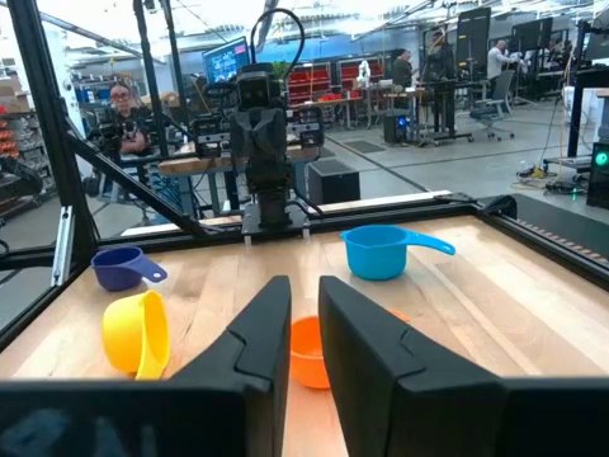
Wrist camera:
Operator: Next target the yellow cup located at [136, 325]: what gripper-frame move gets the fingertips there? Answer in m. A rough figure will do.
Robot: It's 0.14 m to the left, 0.17 m down and 0.24 m forward.
